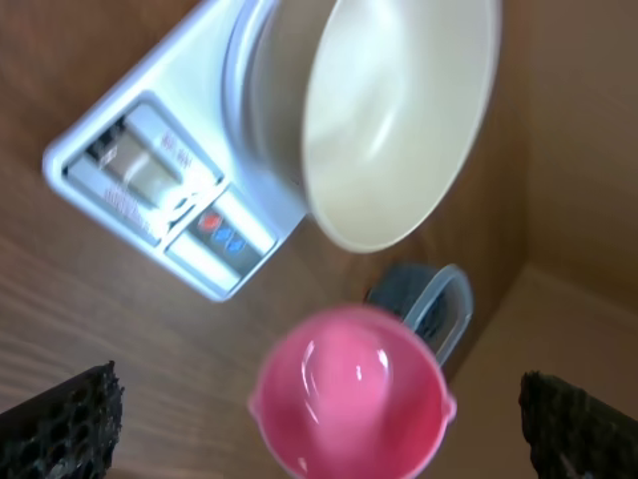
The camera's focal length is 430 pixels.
If you traced a finger across the picture starting from its right side, would it hit the small pink scoop seen at column 351, row 403 after the blue TARE button seen at column 237, row 244? -> no
Using column numbers that increase to the right, is the column of the small pink scoop seen at column 351, row 403 the smaller number compared with the blue TARE button seen at column 237, row 244? -> no
If a depth cutoff kept only the closer of the blue TARE button seen at column 237, row 244 and the small pink scoop seen at column 351, row 403, would the blue TARE button seen at column 237, row 244 be cut out? -> yes
A scan reads the image's pixels row by row starting from the bottom. Which does it reach first, the small pink scoop seen at column 351, row 403 or the blue TARE button seen at column 237, row 244? -> the small pink scoop
In a Cartesian frame with y pointing up over the image, would subtracting the y of the small pink scoop seen at column 351, row 403 from the y of the blue TARE button seen at column 237, row 244 give a negative or positive number? -> positive
